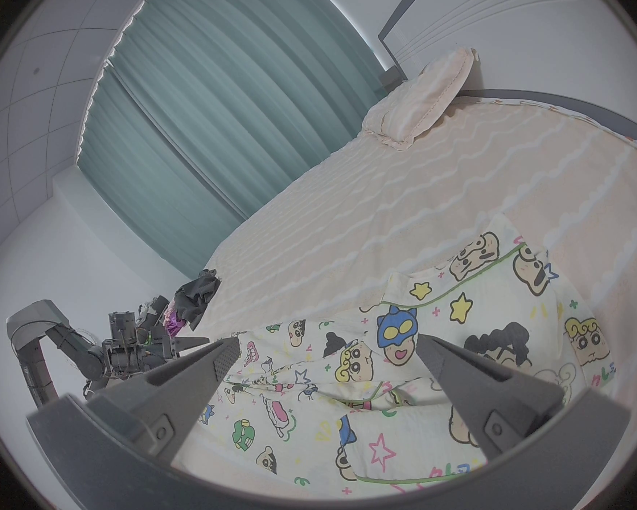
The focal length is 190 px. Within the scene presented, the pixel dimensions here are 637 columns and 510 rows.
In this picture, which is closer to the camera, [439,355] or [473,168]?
[439,355]

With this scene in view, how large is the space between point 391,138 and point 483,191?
1.515 feet

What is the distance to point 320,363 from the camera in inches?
7.57

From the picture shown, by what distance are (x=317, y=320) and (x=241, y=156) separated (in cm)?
162.5

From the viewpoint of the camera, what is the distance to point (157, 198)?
1672mm

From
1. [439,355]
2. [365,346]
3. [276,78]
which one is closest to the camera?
[439,355]

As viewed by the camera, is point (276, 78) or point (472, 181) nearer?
point (472, 181)

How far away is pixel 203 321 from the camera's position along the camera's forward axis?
0.605m

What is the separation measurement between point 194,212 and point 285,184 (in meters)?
1.091

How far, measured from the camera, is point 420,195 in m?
0.295

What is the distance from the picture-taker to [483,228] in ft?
0.584

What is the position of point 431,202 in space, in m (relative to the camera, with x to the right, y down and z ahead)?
(0.182, -0.084, 0.268)

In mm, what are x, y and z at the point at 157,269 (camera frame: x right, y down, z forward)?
(-2239, 221, 2146)

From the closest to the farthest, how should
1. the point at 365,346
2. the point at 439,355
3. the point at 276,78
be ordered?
the point at 439,355, the point at 365,346, the point at 276,78

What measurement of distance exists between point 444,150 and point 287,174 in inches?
54.00

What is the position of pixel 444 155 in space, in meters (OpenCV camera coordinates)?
(0.269, -0.210, 0.320)

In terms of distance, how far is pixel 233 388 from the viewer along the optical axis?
10.07 inches

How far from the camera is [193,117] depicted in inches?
46.15

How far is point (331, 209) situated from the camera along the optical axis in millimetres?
507

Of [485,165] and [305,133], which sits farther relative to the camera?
[305,133]

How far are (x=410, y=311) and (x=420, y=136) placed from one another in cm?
53.8

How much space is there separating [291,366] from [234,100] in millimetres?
1721

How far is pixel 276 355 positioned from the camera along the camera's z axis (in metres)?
0.271
